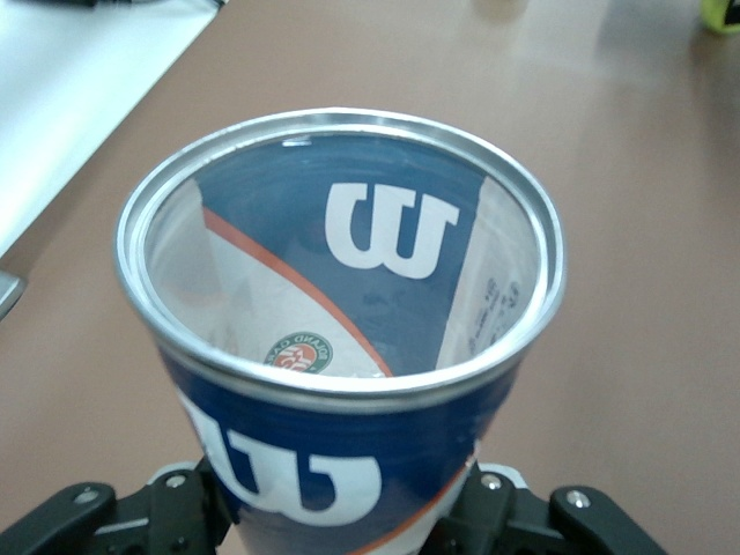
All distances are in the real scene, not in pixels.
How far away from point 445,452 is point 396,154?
8.0cm

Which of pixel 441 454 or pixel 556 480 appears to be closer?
pixel 441 454

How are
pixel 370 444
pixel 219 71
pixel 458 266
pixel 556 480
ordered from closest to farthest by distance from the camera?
1. pixel 370 444
2. pixel 458 266
3. pixel 556 480
4. pixel 219 71

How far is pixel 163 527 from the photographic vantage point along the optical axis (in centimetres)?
9.0

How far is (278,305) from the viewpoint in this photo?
0.149m

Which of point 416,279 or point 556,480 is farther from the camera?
point 556,480

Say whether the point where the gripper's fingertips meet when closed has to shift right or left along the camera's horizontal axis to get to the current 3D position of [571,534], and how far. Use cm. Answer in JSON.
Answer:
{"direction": "right", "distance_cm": 5.4}

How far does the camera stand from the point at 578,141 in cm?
40.8

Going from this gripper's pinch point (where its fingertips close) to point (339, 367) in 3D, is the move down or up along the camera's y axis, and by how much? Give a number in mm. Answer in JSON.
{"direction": "up", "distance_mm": 32}

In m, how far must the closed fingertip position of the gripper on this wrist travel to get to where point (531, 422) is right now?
0.176

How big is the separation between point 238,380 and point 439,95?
0.427 metres

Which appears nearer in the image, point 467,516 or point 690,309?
point 467,516

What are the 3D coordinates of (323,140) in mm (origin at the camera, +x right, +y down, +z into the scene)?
(-14, -40, 125)

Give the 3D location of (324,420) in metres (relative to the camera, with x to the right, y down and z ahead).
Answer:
(-0.007, 0.021, 0.068)

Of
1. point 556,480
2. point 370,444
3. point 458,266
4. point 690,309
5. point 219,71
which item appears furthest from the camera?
point 219,71

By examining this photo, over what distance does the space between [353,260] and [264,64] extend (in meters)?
0.398

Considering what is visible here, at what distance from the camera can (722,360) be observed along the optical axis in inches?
12.35

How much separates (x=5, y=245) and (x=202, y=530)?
0.388 meters

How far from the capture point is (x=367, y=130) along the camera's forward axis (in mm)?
124

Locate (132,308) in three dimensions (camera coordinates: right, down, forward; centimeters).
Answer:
(-18.1, 1.9, 33.4)

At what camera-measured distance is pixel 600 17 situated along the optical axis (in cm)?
49.1

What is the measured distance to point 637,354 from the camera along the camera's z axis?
12.44 inches

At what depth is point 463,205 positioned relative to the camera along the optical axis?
0.401 feet

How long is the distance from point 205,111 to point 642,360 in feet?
1.410

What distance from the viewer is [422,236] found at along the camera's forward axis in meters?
0.133

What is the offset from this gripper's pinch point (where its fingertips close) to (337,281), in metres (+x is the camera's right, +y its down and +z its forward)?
(-0.002, -0.063, -0.016)

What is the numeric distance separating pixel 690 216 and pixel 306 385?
1.363 feet
